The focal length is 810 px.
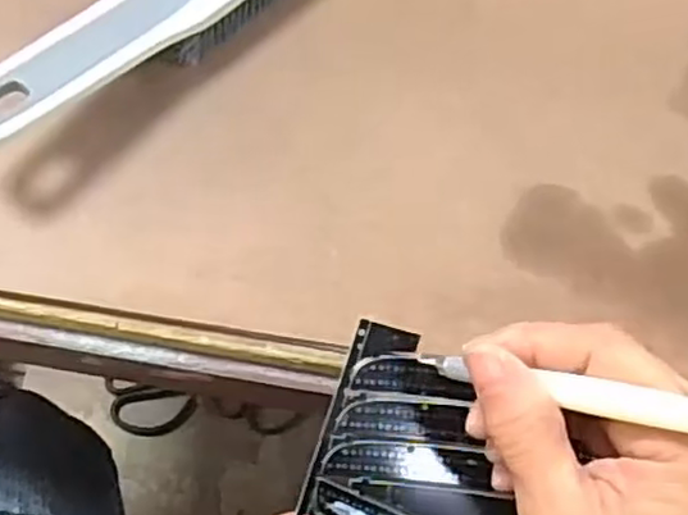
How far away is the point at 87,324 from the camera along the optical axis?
12.44 inches

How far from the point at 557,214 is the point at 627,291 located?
0.138 ft

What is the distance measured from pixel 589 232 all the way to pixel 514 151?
0.047 meters

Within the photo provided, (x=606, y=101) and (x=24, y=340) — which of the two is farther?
(x=606, y=101)

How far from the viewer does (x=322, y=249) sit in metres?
0.340

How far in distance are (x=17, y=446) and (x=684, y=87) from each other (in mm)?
418

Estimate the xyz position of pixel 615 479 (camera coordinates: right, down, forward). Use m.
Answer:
(0.077, 0.064, 0.247)

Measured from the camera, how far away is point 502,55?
1.307 ft

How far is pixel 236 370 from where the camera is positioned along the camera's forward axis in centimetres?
32.3

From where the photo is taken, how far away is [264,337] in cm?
32.2

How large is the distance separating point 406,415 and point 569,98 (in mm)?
180

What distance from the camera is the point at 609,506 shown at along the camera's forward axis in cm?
24.3

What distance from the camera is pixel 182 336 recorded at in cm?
31.6

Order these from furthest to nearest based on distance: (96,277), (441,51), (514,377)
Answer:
(441,51), (96,277), (514,377)

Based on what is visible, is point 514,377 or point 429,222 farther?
point 429,222

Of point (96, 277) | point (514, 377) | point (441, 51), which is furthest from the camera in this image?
point (441, 51)

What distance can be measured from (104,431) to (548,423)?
63.4cm

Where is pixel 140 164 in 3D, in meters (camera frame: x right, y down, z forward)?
(-0.088, -0.040, 0.342)

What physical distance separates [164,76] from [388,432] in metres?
0.185

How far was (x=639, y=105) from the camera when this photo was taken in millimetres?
400

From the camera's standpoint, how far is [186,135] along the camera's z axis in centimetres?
35.3

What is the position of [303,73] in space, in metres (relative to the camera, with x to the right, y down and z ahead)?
(-0.020, -0.085, 0.379)

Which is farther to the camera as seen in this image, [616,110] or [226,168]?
[616,110]
